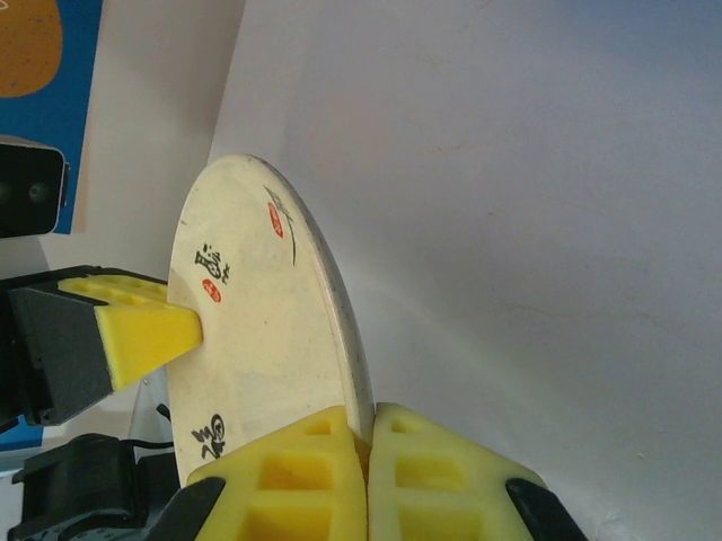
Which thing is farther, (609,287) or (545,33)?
(545,33)

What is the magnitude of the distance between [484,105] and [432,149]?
36 mm

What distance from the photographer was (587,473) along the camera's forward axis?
0.163 meters

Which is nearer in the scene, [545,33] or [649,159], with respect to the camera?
[649,159]

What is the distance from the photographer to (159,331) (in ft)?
0.586

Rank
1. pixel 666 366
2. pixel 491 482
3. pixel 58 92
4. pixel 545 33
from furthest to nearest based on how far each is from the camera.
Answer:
pixel 58 92, pixel 545 33, pixel 666 366, pixel 491 482

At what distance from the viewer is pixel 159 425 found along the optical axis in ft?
2.084

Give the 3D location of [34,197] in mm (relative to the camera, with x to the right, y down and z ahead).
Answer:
(-146, -33, 198)

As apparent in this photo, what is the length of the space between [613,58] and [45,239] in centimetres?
61.4

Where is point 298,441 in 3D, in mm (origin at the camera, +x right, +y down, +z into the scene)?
(-10, 29, 74)

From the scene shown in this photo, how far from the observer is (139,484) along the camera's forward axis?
0.387m

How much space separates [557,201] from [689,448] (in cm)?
9.8

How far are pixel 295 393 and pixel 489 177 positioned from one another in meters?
0.136

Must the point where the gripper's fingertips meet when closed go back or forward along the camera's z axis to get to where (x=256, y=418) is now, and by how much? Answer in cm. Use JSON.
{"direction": "forward", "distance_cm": 6.3}

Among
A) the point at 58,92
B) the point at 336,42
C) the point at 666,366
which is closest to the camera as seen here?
the point at 666,366

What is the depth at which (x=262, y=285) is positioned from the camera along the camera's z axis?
145 mm

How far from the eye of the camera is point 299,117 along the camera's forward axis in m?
0.368

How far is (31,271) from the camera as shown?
0.202 metres

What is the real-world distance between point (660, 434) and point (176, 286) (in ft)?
0.624

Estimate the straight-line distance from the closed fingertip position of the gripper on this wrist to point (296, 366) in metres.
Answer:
0.046

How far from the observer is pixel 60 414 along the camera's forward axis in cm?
18.7

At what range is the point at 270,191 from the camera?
112 millimetres

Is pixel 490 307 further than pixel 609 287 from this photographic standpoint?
Yes

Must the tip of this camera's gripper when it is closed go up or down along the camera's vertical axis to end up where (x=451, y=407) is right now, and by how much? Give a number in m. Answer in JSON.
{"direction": "down", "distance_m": 0.033}

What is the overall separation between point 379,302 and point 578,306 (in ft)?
0.391

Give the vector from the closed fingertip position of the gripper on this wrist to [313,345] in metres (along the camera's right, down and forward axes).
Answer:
(-0.014, -0.012, 0.031)

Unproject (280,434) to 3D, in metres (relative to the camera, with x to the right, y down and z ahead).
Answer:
(-0.014, 0.028, 0.076)
